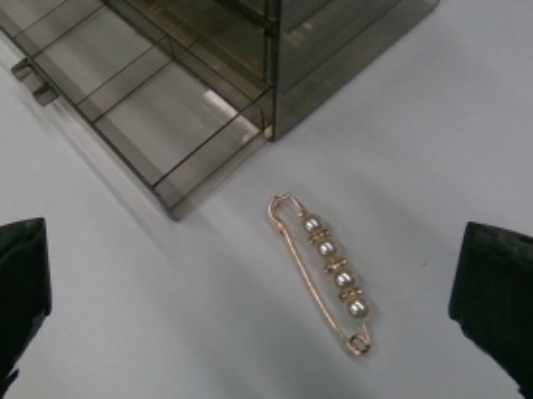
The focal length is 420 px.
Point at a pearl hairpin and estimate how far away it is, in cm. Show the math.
Position in the image: (335, 263)
Edge pixels: (284, 193), (368, 352)
Span in pixels = sqrt((368 - 284)^2 + (352 - 193)^2) = 180 px
Real span: about 7.7 cm
Distance from the camera = focal length * real span / span in pixels = 420 * 7.7 / 180 = 18.0 cm
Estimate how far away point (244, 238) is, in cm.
19.3
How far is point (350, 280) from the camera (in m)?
0.172
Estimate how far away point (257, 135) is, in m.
0.210
